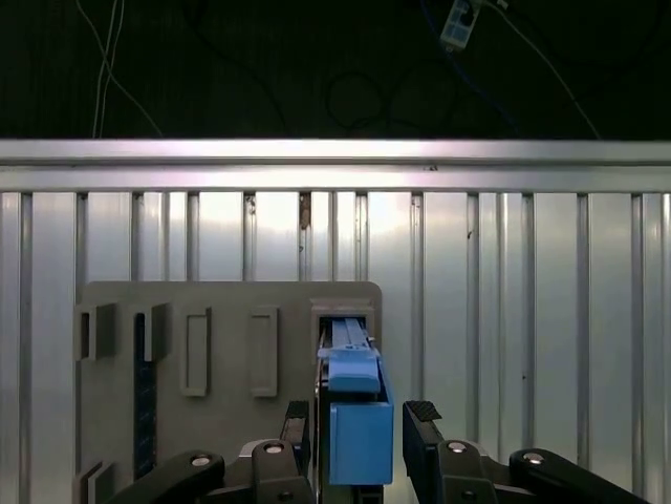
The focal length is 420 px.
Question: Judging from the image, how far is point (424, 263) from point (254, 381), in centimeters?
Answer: 14.3 cm.

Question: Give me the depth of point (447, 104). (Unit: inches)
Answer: 43.9 in.

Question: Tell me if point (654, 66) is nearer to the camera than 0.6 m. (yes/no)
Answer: No.

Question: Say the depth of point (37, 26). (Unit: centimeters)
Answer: 113.0 cm.

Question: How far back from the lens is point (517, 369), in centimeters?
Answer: 29.6 cm.

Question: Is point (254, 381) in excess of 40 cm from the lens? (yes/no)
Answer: No.

